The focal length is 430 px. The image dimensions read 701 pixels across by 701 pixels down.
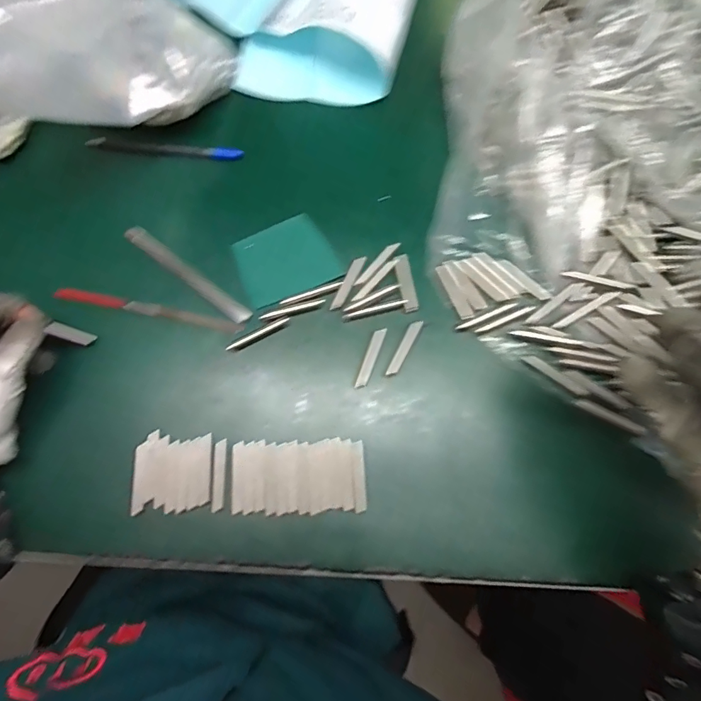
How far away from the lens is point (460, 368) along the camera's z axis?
0.352 meters

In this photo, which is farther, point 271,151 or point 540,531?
point 271,151

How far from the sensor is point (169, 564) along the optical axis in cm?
30.5

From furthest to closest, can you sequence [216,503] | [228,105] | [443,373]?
[228,105] → [443,373] → [216,503]

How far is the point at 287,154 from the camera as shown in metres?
0.419

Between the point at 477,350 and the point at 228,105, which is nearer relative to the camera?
the point at 477,350

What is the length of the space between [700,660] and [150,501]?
0.333 metres

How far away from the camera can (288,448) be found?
1.056 ft

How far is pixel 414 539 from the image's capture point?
0.322 m

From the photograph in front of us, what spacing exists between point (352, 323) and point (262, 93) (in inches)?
9.78

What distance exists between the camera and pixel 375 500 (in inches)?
12.71

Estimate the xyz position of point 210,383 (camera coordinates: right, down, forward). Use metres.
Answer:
(-0.111, 0.025, 0.329)

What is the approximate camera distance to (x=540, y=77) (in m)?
0.363

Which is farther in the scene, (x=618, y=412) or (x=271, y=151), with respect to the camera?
(x=271, y=151)

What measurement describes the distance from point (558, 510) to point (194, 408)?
280 millimetres

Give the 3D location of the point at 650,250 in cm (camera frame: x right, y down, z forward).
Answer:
(23.9, -8.1, 37.6)

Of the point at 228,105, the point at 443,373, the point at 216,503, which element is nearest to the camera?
the point at 216,503

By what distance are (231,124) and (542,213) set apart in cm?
29.6

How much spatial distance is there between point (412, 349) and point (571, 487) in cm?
15.2

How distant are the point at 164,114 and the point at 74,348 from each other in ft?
0.701

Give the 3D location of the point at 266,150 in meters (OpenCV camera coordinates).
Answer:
(-0.085, -0.199, 0.415)

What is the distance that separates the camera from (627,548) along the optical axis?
0.328 metres

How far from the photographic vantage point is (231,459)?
31.7 cm
